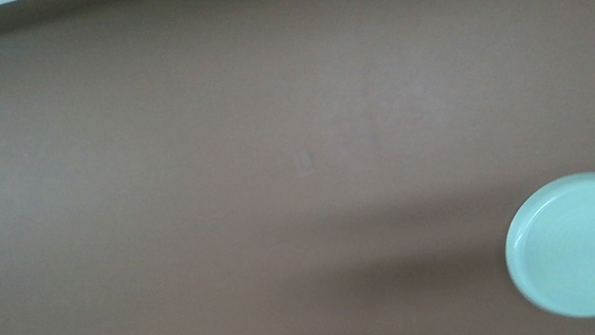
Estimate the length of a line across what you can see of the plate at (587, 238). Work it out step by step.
Physical span ≈ 17.6 cm
Edge pixels: (586, 173), (586, 316)
Span in the image = 316 - 173 = 143 px
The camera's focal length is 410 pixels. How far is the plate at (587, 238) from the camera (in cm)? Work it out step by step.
Depth = focal length · physical span / span in the image = 410 · 17.6 / 143 = 50.5 cm
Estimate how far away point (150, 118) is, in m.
0.558
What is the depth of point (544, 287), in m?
0.503
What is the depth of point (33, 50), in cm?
56.8
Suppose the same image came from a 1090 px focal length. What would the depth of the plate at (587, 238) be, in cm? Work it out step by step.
Depth = focal length · physical span / span in the image = 1090 · 17.6 / 143 = 134.2 cm
